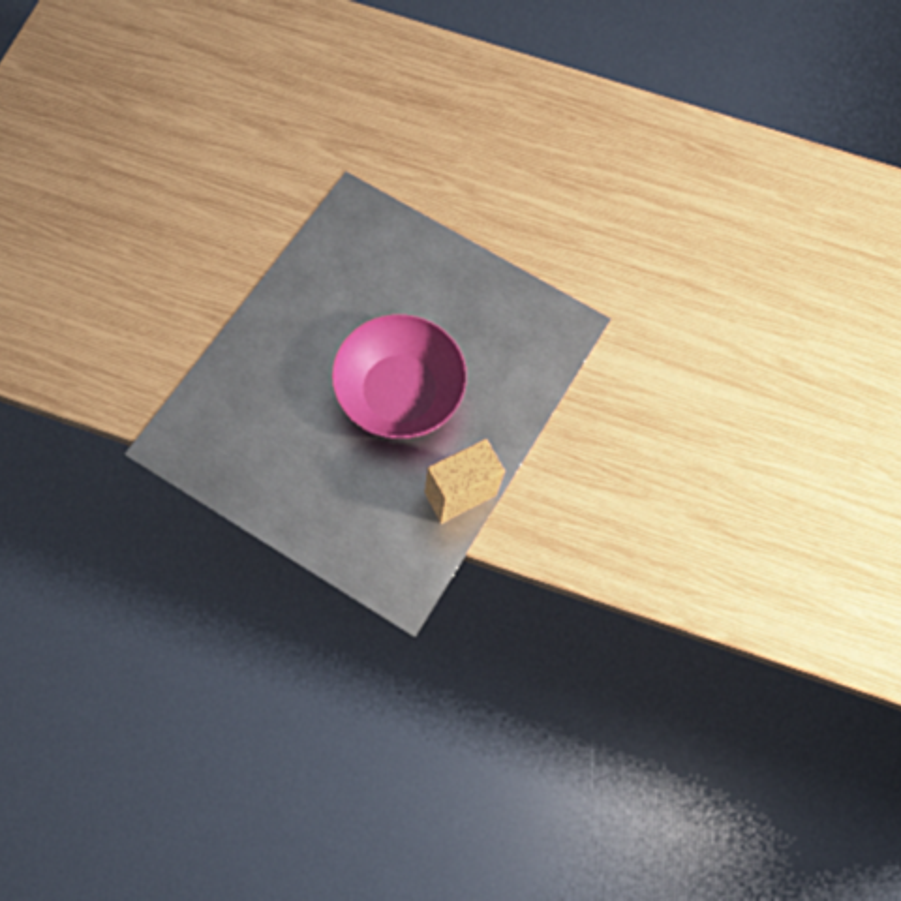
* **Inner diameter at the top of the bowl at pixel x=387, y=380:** 0.140 m
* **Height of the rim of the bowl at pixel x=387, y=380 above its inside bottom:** 0.037 m
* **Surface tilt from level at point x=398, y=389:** 0 deg
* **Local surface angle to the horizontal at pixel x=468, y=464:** 0 deg
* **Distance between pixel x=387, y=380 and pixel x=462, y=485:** 0.182 m
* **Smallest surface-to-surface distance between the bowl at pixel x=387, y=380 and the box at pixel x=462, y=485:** 0.046 m
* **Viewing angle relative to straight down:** 20 deg
